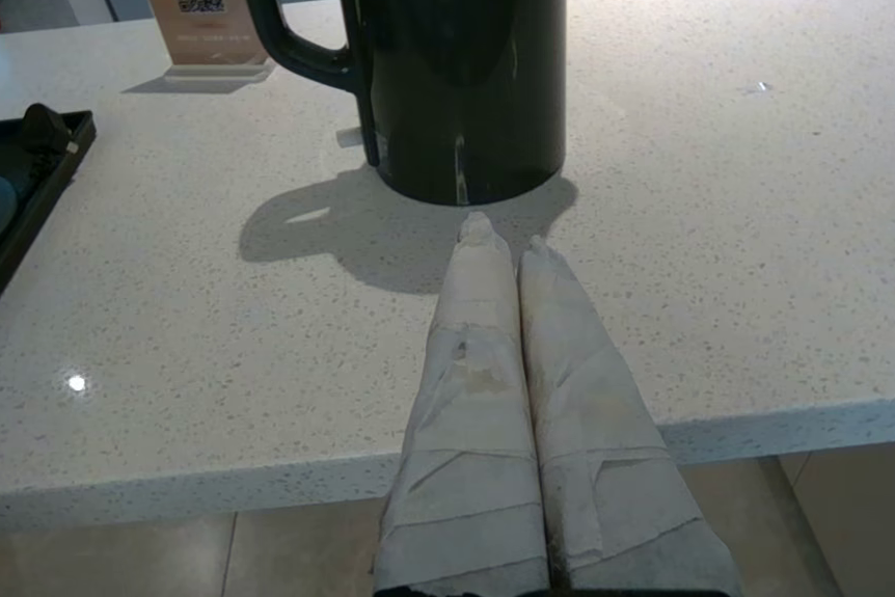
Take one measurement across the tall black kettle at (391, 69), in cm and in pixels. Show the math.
Actual size ≈ 17.1 cm
Edge pixels: (288, 69), (564, 69)
Size in pixels = 564 - 288 = 276 px
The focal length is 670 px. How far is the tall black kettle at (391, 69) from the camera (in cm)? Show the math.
Distance = focal length × actual size / size in pixels = 670 × 17.1 / 276 = 41.5 cm
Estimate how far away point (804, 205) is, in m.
0.422
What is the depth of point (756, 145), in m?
0.472
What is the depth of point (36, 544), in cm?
121.0
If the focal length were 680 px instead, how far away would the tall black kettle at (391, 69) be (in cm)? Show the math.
Distance = focal length × actual size / size in pixels = 680 × 17.1 / 276 = 42.1 cm
